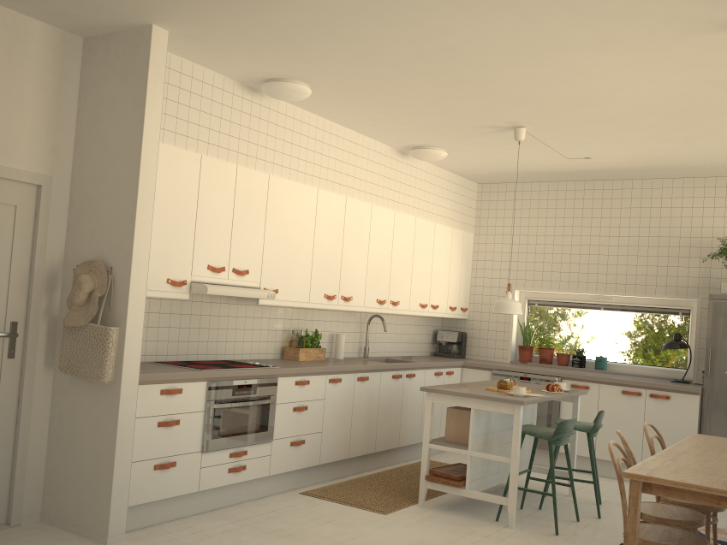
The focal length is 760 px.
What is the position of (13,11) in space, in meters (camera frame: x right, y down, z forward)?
(-1.94, -1.45, 4.22)

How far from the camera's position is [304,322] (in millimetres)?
6528

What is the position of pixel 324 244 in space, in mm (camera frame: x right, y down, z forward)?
(-319, -229, 6163)

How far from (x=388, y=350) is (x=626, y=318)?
96.3 inches

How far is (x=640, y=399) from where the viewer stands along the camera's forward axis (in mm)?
6888

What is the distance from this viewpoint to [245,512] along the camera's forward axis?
4.97 meters

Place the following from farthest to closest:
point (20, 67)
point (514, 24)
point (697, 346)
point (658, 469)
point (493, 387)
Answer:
point (697, 346) > point (493, 387) > point (20, 67) > point (514, 24) > point (658, 469)

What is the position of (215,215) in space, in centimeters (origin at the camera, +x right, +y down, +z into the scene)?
(-100, -39, 512)

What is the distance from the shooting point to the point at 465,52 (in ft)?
14.3

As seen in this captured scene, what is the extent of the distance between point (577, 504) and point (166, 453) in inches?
128

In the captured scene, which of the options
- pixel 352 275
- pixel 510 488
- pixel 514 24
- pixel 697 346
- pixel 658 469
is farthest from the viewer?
pixel 697 346

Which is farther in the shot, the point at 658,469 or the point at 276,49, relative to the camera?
the point at 276,49

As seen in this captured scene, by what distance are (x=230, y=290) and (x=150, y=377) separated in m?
0.91

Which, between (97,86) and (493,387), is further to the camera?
(493,387)

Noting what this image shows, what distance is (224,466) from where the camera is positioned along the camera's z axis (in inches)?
195

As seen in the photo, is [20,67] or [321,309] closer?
[20,67]

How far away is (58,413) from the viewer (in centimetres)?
445

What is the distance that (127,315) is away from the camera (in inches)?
165

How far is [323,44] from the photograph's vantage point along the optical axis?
4.39 meters

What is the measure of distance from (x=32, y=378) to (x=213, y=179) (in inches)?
66.7

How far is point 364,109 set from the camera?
5.76 metres

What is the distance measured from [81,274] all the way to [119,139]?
80 centimetres

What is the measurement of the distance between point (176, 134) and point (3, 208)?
113 cm
